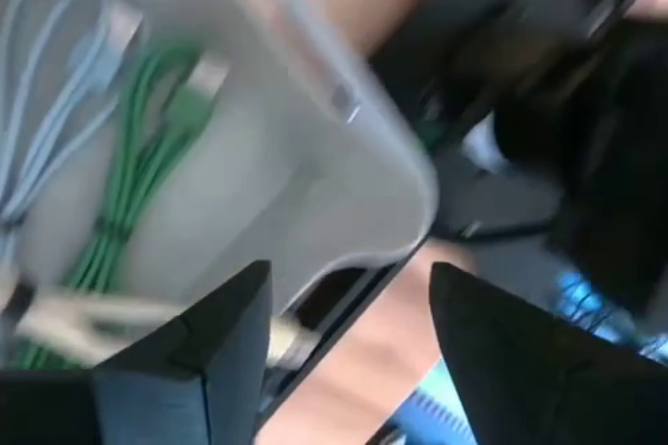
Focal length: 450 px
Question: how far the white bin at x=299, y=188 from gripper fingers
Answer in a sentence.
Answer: The white bin is located 10.0 cm from the end effector's fingertips.

